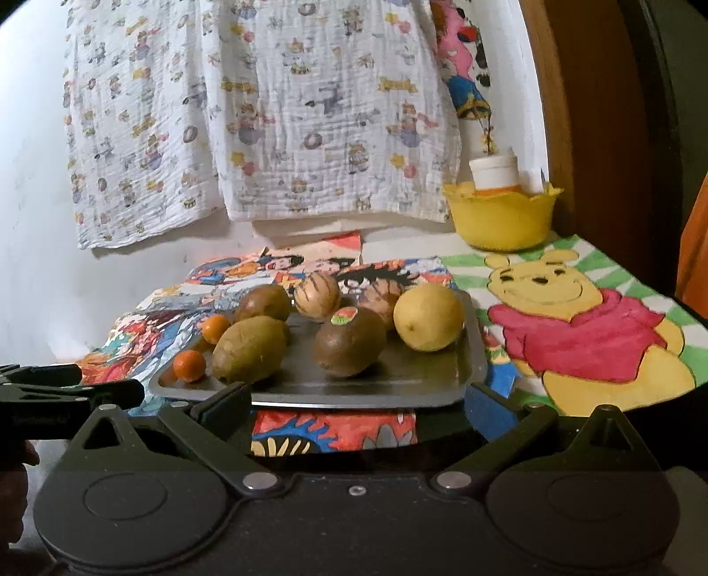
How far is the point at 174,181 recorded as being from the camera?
60.1 cm

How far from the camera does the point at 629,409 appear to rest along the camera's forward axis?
0.17 metres

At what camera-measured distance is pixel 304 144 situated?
567 mm

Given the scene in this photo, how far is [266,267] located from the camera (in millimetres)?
619

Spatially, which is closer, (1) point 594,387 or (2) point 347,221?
(1) point 594,387

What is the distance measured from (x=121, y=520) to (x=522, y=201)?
0.50 m

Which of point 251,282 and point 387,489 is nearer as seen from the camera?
point 387,489

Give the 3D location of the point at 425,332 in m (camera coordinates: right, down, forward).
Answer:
(0.051, 0.020, 0.248)

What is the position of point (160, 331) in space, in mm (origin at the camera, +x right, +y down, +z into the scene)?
(-272, 35, 398)

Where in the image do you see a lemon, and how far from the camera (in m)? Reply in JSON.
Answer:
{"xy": [428, 317], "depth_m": 0.248}

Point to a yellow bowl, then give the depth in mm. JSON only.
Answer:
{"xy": [500, 217], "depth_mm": 443}

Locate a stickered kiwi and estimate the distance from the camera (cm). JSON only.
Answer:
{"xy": [350, 341], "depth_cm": 23.9}

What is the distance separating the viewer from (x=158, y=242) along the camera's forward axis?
2.249ft

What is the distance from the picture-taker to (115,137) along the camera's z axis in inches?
21.96

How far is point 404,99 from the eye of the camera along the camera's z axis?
51.2 cm

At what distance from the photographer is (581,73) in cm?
36.1

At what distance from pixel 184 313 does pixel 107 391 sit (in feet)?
1.02

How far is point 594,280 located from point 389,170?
0.40 m

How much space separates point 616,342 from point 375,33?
0.62 metres

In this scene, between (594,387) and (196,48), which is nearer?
(594,387)
